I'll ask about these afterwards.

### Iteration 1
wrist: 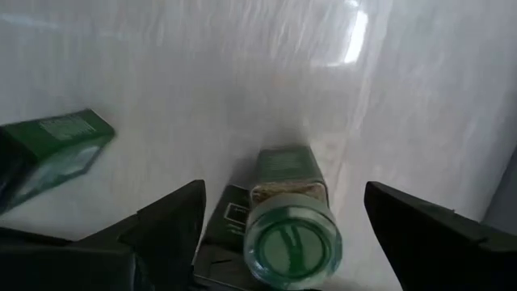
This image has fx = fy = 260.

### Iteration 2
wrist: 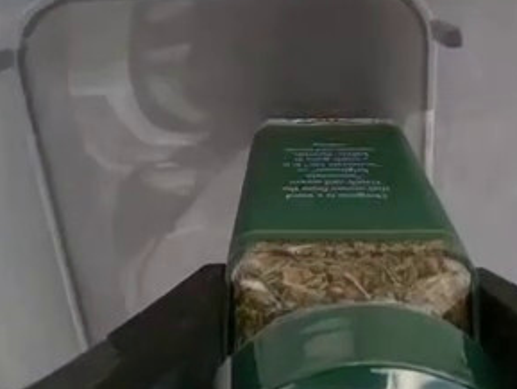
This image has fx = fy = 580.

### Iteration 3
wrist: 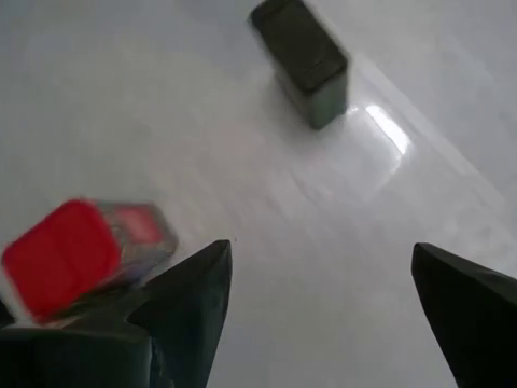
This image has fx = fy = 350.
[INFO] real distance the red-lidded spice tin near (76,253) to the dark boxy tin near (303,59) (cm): 15.9
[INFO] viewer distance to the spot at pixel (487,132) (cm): 22.9
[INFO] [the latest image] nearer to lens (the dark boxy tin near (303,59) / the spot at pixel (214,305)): spot at pixel (214,305)
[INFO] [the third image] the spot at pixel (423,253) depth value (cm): 9.5
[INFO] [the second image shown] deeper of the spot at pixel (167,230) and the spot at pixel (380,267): spot at pixel (167,230)
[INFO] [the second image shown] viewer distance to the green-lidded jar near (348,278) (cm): 9.0
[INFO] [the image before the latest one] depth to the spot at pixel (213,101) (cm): 17.2
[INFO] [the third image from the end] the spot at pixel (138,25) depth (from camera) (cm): 19.2
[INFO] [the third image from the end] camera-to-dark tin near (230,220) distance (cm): 17.1
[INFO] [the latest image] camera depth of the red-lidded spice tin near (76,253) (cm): 19.8
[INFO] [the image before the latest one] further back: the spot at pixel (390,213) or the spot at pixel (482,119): spot at pixel (482,119)
